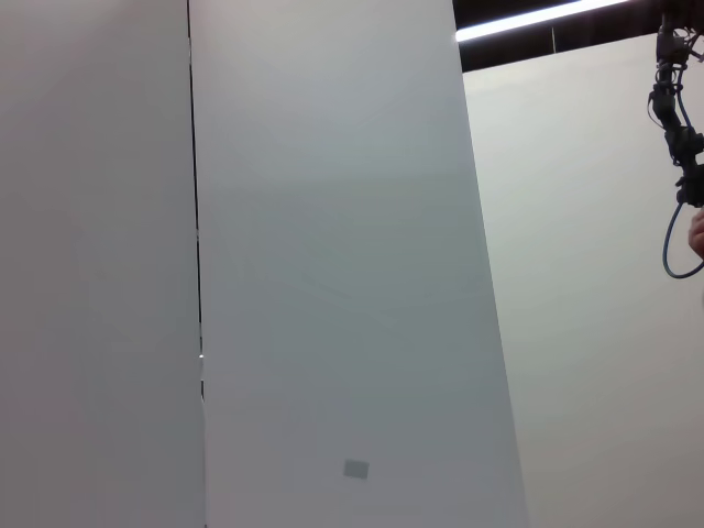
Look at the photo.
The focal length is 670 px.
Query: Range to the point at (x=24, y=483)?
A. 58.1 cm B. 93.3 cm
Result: A
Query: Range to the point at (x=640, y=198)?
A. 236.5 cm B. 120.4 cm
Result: A
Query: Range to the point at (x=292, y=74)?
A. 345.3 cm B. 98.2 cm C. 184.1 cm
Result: B
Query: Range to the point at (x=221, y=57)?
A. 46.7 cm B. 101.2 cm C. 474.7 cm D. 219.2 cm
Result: B
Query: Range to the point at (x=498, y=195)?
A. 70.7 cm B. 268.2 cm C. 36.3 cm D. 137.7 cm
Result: B
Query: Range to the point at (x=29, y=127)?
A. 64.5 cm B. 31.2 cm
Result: A
